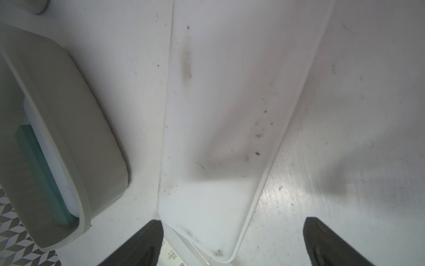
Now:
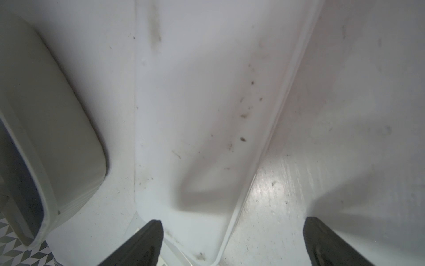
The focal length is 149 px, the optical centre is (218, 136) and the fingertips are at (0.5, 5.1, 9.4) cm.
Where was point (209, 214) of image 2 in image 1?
[226, 215]
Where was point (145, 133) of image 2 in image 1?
[170, 146]
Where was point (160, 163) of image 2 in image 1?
[183, 172]
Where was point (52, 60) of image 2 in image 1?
[82, 81]
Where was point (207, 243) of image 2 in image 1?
[224, 240]
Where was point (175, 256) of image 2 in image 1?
[193, 255]
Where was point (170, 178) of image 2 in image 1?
[191, 184]
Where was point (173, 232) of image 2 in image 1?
[193, 232]
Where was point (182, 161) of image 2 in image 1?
[205, 170]
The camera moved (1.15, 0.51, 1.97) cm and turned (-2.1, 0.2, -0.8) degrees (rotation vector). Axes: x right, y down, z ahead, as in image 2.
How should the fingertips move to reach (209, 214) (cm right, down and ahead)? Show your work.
In image 1: (226, 215)
Lens distortion: small
Without the rotation = (226, 215) rotated by (2.1, -0.2, 0.8) degrees = (224, 208)
Parallax in x = 224 - 209 = 15 px
Pixels from centre = 224 - 218 = 6 px
Depth = (focal length × move right - pixels from centre × move ahead) / parallax = (149 × 1.15 - 6 × 1.97) / 15 = (171.35 - 11.82) / 15 = 159.53 / 15 = 10.6 cm
Right of the camera ≈ -0.6 cm
Down from the camera ≈ 5.2 cm
From the fingertips = (right, down, depth) - fingertips = (-0.6, 5.2, 10.6) - (0.5, 5.1, 9.4) = (-1.1, 0.1, 1.2) cm
Between the fingers? maybe
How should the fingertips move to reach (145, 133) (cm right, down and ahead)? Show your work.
In image 1: (170, 146)
Lens distortion: small
Without the rotation = (170, 146) rotated by (2.1, -0.2, 0.8) degrees = (169, 140)
Parallax in x = 169 - 145 = 24 px
Pixels from centre = 169 - 218 = -49 px
Depth = (focal length × move right - pixels from centre × move ahead) / parallax = (149 × 1.15 - (-49) × 1.97) / 24 = (171.35 - (-96.53)) / 24 = 267.88 / 24 = 11.2 cm
Right of the camera = (x - centre x) × depth / focal length = (145 - 218) × 11.2 / 149 = -5.5 cm
Down from the camera = (y - centre y) × depth / focal length = (133 - 136) × 11.2 / 149 = -0.2 cm
From the fingertips = (right, down, depth) - fingertips = (-5.5, -0.2, 11.2) - (0.5, 5.1, 9.4) = (-6.0, -5.3, 1.8) cm
Between the fingers? no
